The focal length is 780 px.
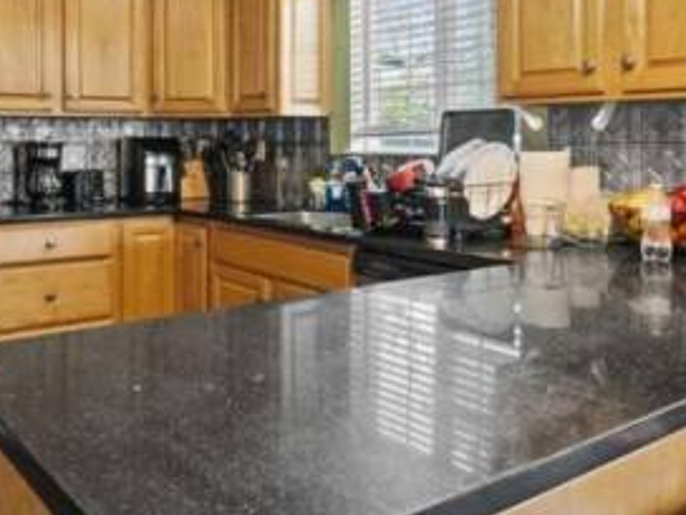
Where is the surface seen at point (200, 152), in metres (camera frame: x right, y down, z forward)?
(-0.74, -0.55, 3.87)

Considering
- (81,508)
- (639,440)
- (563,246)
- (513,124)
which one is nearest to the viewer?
(81,508)

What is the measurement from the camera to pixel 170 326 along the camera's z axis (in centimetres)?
125

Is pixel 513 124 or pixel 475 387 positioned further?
pixel 513 124

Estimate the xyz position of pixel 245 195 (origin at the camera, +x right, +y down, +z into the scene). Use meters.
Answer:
(-0.50, -0.33, 3.80)

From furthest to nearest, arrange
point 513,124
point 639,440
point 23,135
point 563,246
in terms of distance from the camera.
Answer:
point 23,135 → point 513,124 → point 563,246 → point 639,440

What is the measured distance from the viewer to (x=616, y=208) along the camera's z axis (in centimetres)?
224

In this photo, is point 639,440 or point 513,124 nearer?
point 639,440

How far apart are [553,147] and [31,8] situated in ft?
7.51

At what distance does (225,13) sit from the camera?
3.61 metres

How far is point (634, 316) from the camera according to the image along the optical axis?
4.71 ft

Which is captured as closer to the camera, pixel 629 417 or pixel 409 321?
pixel 629 417

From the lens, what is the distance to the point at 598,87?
87.2 inches

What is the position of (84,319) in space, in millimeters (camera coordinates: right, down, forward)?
(-1142, 250, 3364)

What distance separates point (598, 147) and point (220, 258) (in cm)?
156

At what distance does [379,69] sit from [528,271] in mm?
1755

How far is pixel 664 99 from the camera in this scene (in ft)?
7.06

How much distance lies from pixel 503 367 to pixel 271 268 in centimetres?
198

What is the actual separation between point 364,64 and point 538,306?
2.20m

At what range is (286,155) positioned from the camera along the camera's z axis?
12.7 feet

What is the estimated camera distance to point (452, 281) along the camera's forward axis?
1.72 meters

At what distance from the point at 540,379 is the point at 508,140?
187 centimetres

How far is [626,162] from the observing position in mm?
2560
